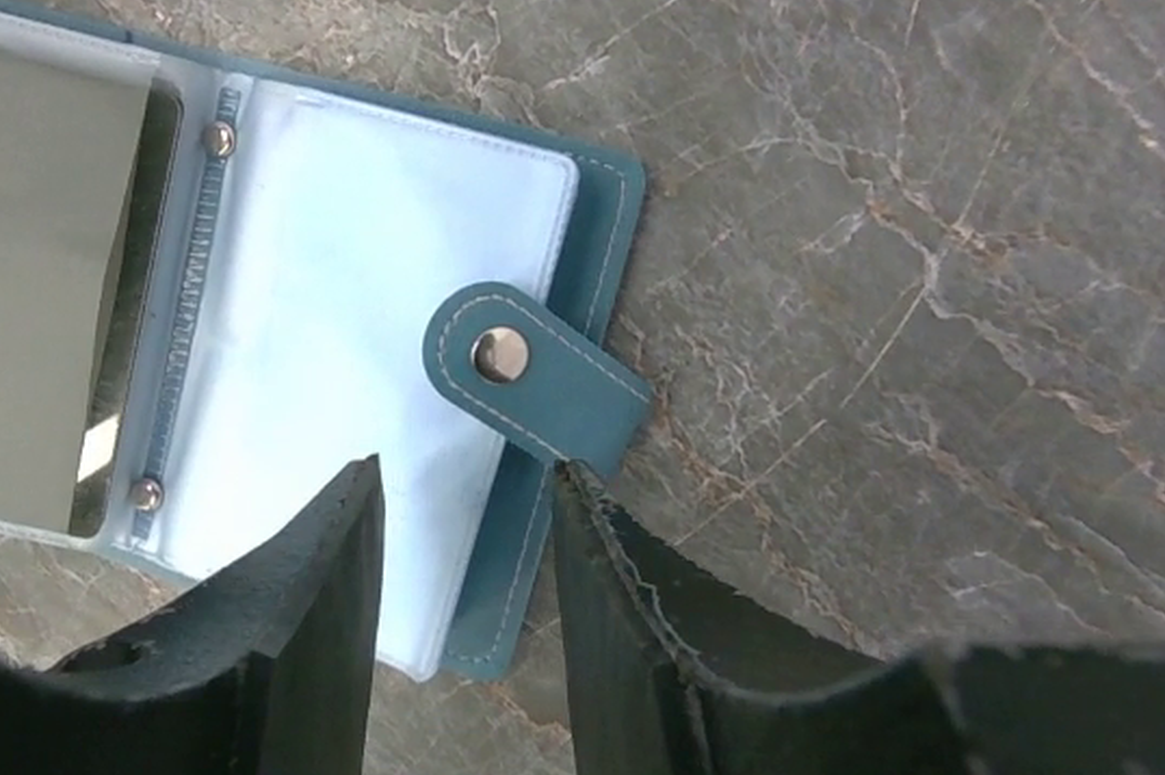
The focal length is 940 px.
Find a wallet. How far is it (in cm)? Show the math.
Pixel: (195, 271)
Opposite edges: (147, 570), (274, 66)
Apparent size = sqrt((274 - 147)^2 + (570 - 66)^2) = 520 px
True size ≈ 10.3 cm
Distance from the camera = focal length * true size / apparent size = 940 * 10.3 / 520 = 18.6 cm
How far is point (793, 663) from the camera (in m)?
0.071
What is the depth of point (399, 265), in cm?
16.4
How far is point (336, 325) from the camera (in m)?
0.169
